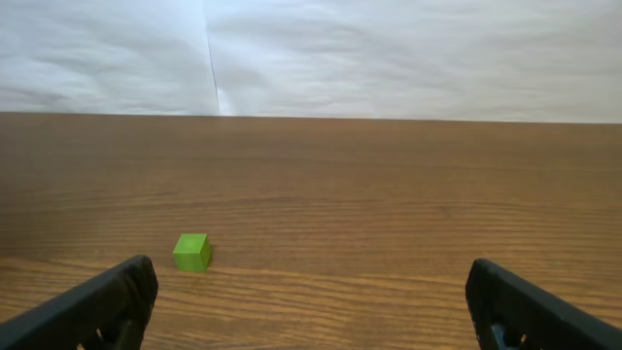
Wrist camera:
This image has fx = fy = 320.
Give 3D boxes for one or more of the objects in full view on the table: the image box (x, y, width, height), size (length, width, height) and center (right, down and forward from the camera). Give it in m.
green cube: [173, 233, 38, 39], [0.030, 0.026, 0.024], [-0.118, 0.079, 0.319] m

